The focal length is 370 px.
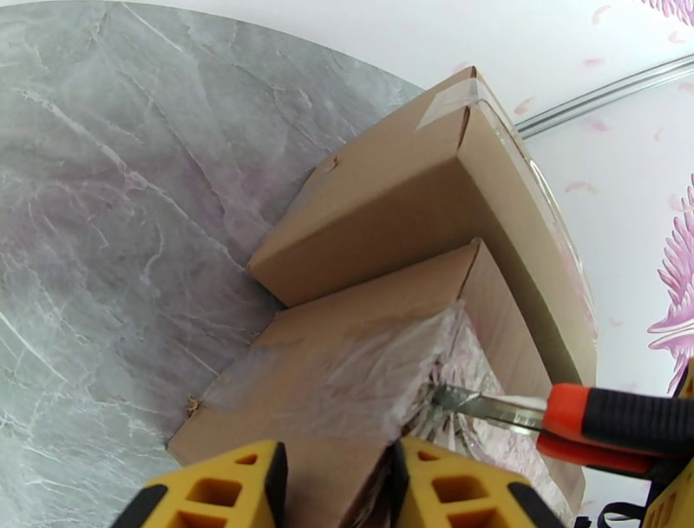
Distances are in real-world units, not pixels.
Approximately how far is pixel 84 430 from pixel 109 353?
5.1 centimetres

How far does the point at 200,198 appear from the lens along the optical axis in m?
0.24

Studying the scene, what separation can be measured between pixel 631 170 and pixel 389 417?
794 mm

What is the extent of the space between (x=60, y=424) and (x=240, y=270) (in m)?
0.16

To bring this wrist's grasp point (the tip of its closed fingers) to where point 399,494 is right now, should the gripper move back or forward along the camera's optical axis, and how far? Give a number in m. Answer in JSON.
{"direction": "back", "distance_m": 0.018}

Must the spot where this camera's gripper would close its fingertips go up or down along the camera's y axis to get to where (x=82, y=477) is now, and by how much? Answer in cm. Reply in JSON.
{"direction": "down", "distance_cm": 6.9}

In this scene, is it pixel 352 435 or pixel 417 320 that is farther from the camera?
pixel 417 320

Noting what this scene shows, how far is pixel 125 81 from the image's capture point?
20.8cm

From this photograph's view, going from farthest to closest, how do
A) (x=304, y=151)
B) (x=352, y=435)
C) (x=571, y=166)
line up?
(x=571, y=166) → (x=304, y=151) → (x=352, y=435)

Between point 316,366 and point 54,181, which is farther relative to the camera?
point 54,181

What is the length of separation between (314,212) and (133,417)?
0.534 ft

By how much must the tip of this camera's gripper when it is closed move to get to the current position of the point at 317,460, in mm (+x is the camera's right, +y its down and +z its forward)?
(-9, 6, 4)

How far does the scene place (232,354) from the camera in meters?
0.23

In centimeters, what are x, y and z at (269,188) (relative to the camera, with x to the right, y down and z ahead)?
(-5.4, -6.4, 27.8)

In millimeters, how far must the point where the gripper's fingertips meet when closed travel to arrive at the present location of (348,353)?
49

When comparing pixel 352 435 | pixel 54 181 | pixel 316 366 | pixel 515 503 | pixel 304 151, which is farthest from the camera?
pixel 304 151

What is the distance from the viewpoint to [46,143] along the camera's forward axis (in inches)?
6.41

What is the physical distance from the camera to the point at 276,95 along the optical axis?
0.30 metres

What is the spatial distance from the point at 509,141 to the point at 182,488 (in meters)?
0.20

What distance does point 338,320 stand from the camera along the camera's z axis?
17.2cm

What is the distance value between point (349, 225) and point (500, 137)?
0.09 meters

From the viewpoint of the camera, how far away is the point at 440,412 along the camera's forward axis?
9.6 cm

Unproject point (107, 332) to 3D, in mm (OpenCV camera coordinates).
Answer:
(-134, 35, 176)

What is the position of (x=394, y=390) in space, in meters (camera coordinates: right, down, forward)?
(0.016, 0.033, 0.098)

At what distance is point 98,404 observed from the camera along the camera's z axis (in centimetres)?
16.1

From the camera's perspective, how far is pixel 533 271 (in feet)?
0.50

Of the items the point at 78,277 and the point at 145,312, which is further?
the point at 145,312
